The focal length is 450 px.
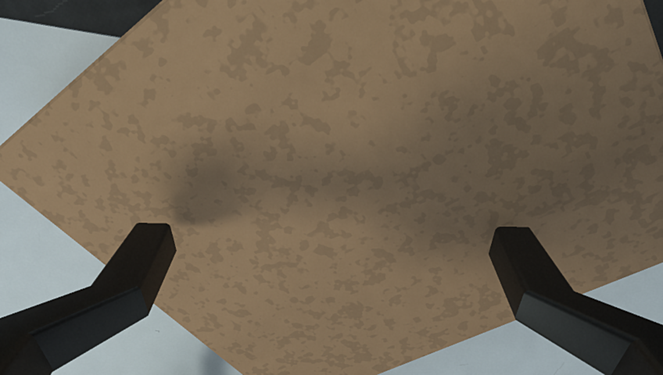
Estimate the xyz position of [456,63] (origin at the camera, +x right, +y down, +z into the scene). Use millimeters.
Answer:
(27, -26, 95)

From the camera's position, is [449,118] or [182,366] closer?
[449,118]

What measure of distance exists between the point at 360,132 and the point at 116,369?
17.1 centimetres

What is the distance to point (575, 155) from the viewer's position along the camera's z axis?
10.6 cm

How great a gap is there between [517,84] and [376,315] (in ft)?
0.26

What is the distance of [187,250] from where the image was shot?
0.414ft

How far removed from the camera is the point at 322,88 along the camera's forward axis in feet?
0.33

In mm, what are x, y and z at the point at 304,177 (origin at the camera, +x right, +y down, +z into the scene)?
(-7, -2, 112)

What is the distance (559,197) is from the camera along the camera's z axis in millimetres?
112

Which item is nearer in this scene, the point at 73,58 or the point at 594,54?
the point at 594,54

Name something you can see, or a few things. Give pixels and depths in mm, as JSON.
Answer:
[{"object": "box", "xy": [357, 165], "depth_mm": 109}]

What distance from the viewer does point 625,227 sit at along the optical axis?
0.12 m

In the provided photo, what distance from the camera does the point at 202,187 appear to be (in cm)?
11.5

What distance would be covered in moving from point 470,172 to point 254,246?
0.06 metres

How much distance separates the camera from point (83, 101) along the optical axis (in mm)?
103

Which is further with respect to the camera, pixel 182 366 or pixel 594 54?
pixel 182 366

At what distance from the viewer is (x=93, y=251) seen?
128mm

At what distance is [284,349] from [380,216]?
6.2cm
